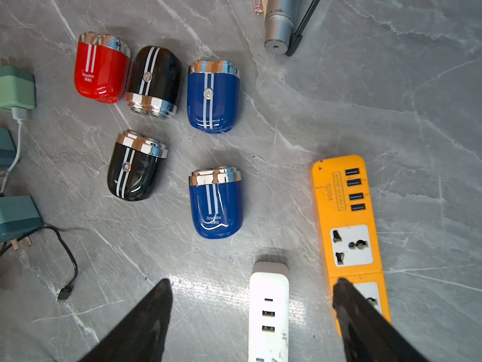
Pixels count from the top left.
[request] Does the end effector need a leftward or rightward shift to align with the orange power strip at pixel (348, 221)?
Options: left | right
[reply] right
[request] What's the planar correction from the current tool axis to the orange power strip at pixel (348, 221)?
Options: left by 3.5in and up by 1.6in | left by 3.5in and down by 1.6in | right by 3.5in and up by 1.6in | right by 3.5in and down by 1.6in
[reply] right by 3.5in and down by 1.6in
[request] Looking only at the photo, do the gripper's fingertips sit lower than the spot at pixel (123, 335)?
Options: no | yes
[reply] no
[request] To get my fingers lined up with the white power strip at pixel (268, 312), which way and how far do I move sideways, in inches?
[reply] Right by 0.6in
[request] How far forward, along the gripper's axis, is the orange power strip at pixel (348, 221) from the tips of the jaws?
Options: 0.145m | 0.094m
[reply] 0.094m
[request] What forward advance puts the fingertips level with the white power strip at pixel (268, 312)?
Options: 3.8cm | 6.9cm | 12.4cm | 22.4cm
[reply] 6.9cm
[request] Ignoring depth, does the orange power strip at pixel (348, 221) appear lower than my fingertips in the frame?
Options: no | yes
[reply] no
